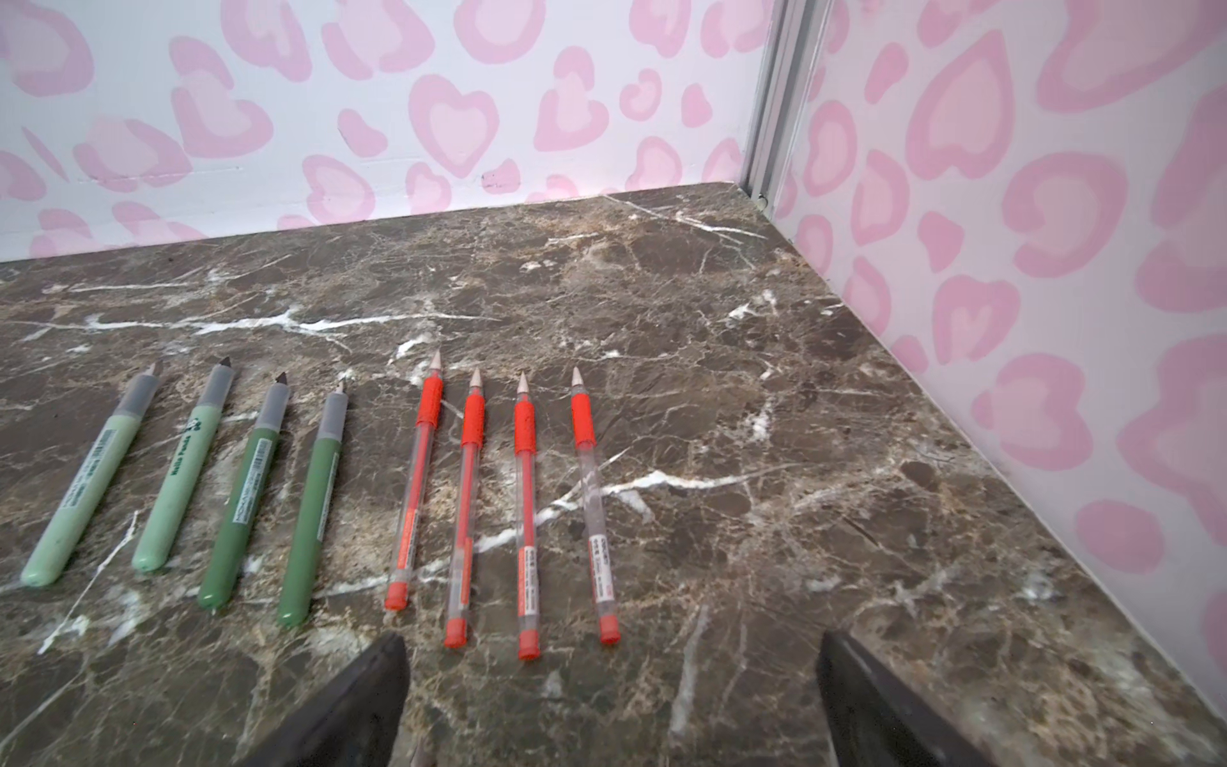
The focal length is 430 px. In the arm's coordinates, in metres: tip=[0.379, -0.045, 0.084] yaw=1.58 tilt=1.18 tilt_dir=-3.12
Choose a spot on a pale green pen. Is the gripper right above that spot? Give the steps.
Pale green pen: at (189, 454)
Spot straight below the gripper: (611, 690)
Error right in the image ≈ -0.206 m
Error up in the image ≈ 0.092 m
Image right, in the arm's axes = (cos(yaw), sin(yaw)) = (cos(1.58), sin(1.58)) = (-0.009, 1.000)
Image up, in the arm's axes = (-sin(yaw), cos(yaw)) = (-1.000, -0.009)
Move = error right · image right + error up · image up = -0.206 · (-0.009, 1.000) + 0.092 · (-1.000, -0.009) = (-0.090, -0.207) m
Target = tip + move = (0.379, -0.045) + (-0.090, -0.207) = (0.289, -0.252) m
Length of the move = √((-0.090)² + (-0.207)²) = 0.226 m
Lined up (within 0.02 m)? 0.226 ≥ 0.02, so no
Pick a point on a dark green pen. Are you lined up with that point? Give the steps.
Dark green pen: at (326, 454)
Spot straight below the gripper: (611, 690)
Error right in the image ≈ -0.138 m
Error up in the image ≈ 0.091 m
Image right, in the arm's axes = (cos(yaw), sin(yaw)) = (cos(1.58), sin(1.58)) = (-0.009, 1.000)
Image up, in the arm's axes = (-sin(yaw), cos(yaw)) = (-1.000, -0.009)
Move = error right · image right + error up · image up = -0.138 · (-0.009, 1.000) + 0.091 · (-1.000, -0.009) = (-0.090, -0.139) m
Target = tip + move = (0.379, -0.045) + (-0.090, -0.139) = (0.289, -0.184) m
Length of the move = √((-0.090)² + (-0.139)²) = 0.166 m
Lined up (within 0.02 m)? 0.166 ≥ 0.02, so no
